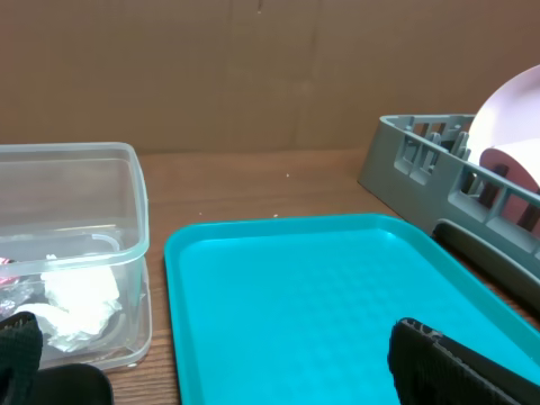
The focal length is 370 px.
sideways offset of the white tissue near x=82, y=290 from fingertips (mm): left: 83
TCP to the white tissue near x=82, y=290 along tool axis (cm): 10.9
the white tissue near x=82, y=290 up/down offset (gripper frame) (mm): down: 77
